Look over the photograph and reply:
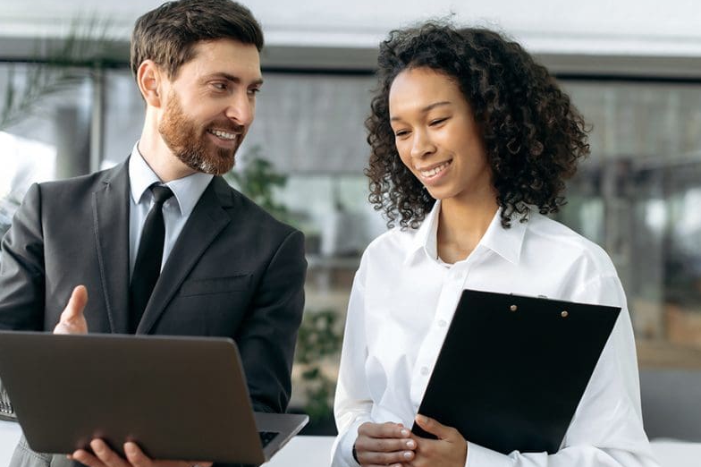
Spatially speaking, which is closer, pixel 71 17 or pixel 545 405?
pixel 545 405

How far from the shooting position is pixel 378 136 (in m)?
1.83

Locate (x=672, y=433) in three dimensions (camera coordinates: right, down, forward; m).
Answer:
(1.65, 1.02, 4.55)

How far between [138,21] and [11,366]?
2.90 feet

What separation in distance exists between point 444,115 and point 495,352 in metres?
0.44

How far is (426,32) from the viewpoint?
1.66m

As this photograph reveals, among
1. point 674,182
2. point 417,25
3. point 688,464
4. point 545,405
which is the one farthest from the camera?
point 674,182

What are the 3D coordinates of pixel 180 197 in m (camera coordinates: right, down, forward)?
(-0.33, -0.07, 1.73)

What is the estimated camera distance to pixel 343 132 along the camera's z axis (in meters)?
5.37

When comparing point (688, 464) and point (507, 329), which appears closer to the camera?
point (507, 329)

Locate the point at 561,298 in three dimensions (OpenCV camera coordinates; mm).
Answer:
(365, 112, 1540)

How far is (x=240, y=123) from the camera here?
1.73 meters

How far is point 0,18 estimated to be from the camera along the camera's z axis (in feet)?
14.0

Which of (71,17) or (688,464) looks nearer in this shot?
(688,464)

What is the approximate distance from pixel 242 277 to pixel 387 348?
307mm

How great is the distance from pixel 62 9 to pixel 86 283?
10.1ft

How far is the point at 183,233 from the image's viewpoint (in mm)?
1677

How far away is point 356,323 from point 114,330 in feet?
1.47

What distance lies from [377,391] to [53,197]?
0.73 metres

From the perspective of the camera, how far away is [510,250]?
5.17 ft

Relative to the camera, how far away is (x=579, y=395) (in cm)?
144

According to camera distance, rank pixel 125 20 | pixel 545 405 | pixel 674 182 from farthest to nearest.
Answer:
pixel 674 182 > pixel 125 20 > pixel 545 405

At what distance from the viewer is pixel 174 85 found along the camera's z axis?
1735 mm
